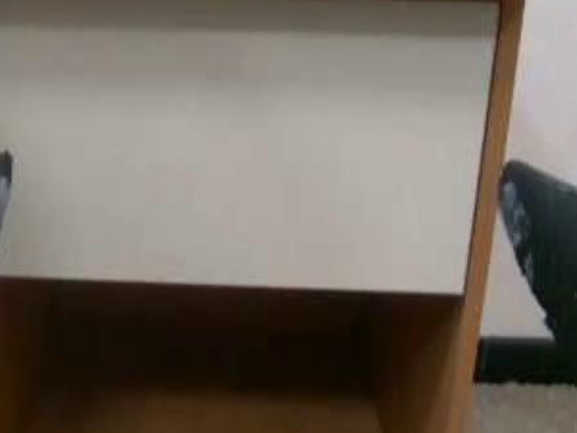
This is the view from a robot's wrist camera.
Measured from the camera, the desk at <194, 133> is 37.5 centimetres away.
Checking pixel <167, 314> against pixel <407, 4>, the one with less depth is pixel <407, 4>.
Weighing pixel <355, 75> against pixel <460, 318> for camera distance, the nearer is pixel <355, 75>.
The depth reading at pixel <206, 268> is 40.5 centimetres.
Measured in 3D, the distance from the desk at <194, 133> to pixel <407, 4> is 13.7 centimetres.
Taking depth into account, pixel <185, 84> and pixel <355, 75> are 10.1 centimetres apart.
